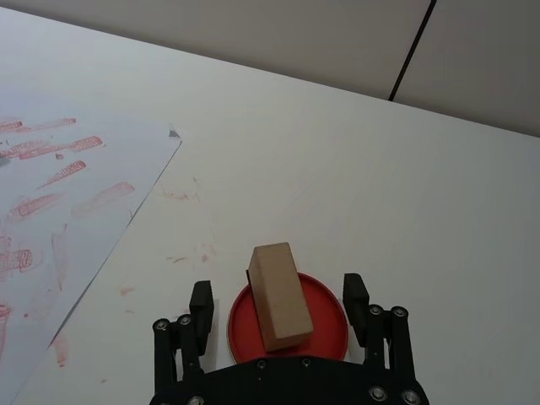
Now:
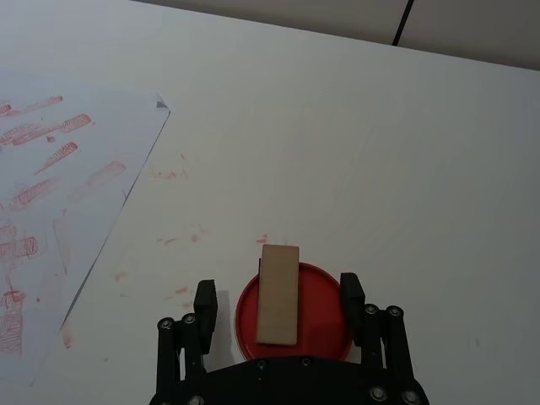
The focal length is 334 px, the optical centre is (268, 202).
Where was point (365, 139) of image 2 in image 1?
[370, 177]
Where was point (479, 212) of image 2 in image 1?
[482, 249]
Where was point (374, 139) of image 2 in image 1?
[377, 178]
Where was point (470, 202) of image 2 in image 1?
[472, 240]
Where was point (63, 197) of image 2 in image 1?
[66, 211]
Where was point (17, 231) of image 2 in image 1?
[11, 243]
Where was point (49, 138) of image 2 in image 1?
[58, 156]
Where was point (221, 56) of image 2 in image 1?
[232, 96]
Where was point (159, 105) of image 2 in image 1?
[171, 135]
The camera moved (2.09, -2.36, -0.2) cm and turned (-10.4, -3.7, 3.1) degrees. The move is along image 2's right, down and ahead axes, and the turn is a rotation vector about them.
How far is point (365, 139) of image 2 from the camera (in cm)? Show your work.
Match in image 1: (370, 177)
Lens distortion: small
Corrected for the turn = (370, 177) rotated by (10.4, 3.7, -3.1) degrees = (395, 107)
Shift in y = 107 − 139 = -32 px
Pixels from centre = 107 − 202 = -95 px
Depth = (focal length × move down − pixels from centre × move ahead) / shift = (334 × (-2.36) − (-95) × (-0.2)) / (-32) = (-788.24 − 19) / (-32) = -807.24 / (-32) = 25.2 cm
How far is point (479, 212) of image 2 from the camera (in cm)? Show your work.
Match in image 1: (482, 249)
Lens distortion: small
Corrected for the turn = (482, 249) rotated by (10.4, 3.7, -3.1) degrees = (513, 176)
Shift in y = 176 − 212 = -36 px
Pixels from centre = 176 − 202 = -26 px
Depth = (focal length × move down − pixels from centre × move ahead) / shift = (334 × (-2.36) − (-26) × (-0.2)) / (-36) = (-788.24 − 5.2) / (-36) = -793.44 / (-36) = 22.0 cm
